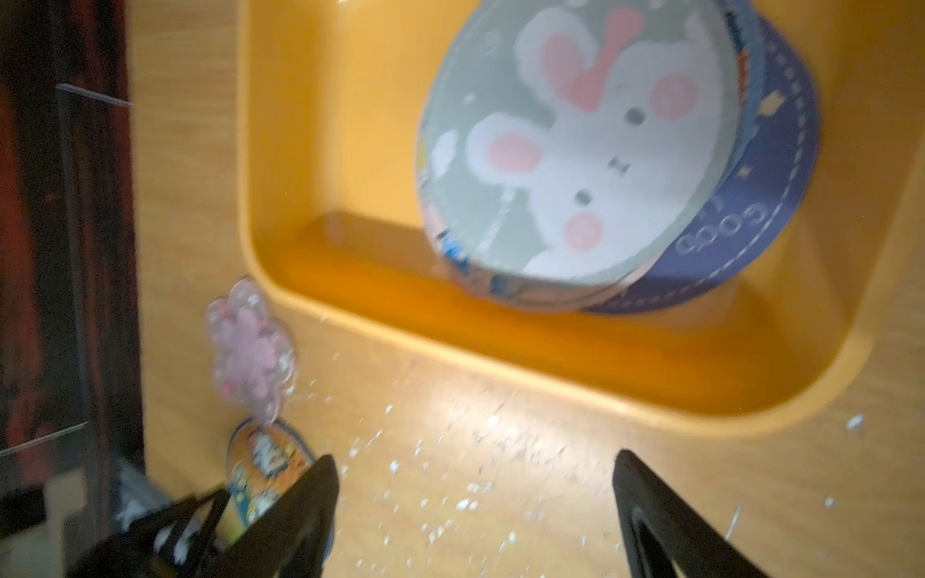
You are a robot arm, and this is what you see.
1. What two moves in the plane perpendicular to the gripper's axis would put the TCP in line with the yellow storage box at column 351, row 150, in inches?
Left by 3.9 inches, up by 2.5 inches
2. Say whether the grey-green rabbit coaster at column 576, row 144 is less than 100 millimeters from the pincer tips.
Nope
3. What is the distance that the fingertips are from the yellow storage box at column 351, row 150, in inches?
10.4 inches
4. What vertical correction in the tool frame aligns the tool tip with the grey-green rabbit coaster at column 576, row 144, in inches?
Up by 2.9 inches
